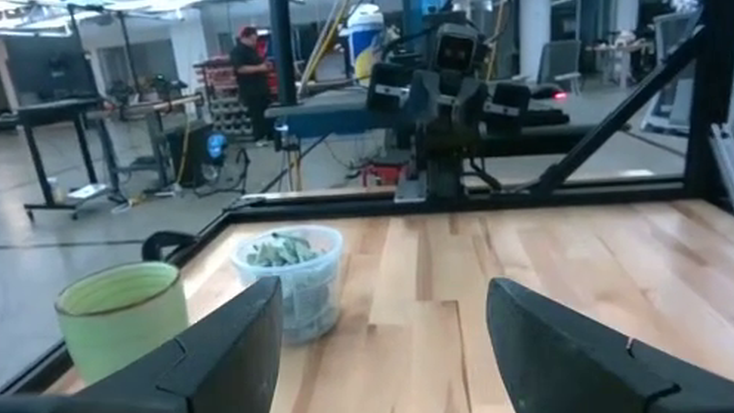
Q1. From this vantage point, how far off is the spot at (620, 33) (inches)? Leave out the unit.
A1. 132.6

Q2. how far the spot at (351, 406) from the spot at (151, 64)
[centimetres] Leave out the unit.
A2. 392.6

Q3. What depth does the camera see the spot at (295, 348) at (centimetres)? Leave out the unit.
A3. 35.7

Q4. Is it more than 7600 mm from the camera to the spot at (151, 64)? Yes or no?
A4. no

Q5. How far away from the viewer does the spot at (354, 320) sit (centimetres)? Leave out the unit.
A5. 38.3

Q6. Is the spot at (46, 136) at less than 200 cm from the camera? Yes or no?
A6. no

